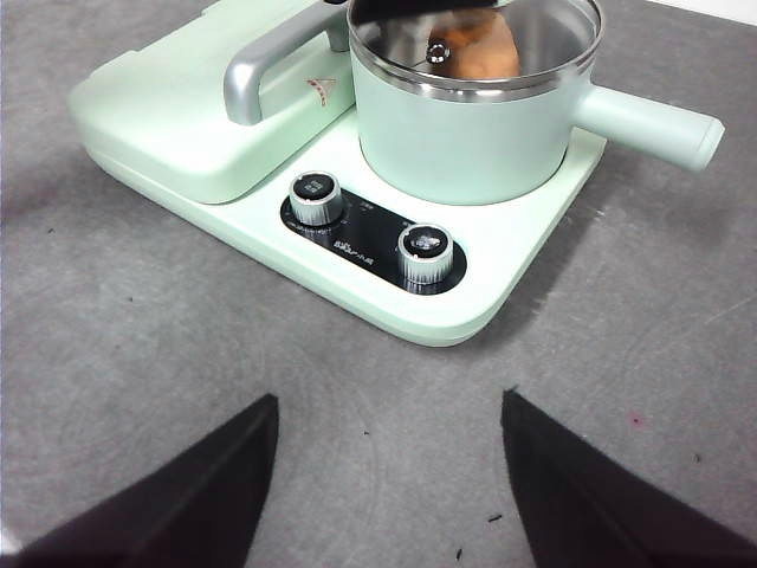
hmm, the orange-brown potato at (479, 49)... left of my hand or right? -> Right.
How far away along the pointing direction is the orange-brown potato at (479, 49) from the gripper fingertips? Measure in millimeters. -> 258 mm.
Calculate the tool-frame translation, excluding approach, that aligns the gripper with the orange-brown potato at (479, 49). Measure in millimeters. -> 56 mm to the right, 87 mm up.
